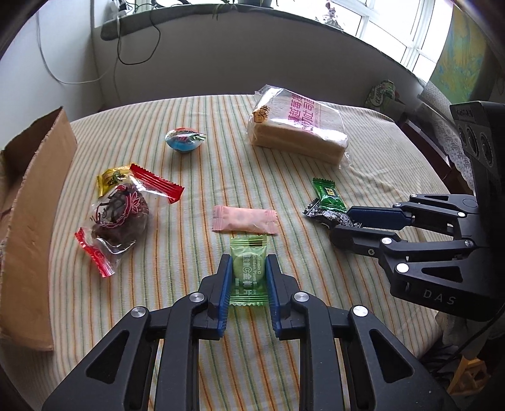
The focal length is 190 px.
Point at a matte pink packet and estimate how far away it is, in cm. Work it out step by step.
Location: (245, 219)
Edges: (212, 218), (278, 222)
Apparent span = √((278 - 212)² + (222 - 218)²) = 66 px
True span ≈ 5.0 cm
Distance from the camera = focal length × true span / apparent span = 190 × 5.0 / 66 = 14.4 cm
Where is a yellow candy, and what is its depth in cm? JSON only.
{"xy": [111, 179], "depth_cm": 14.2}
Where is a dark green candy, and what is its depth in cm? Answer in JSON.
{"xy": [328, 194], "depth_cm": 16.8}
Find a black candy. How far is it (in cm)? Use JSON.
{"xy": [324, 214], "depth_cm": 14.9}
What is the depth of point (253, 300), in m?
0.102
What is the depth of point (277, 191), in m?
0.170
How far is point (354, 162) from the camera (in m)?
0.214
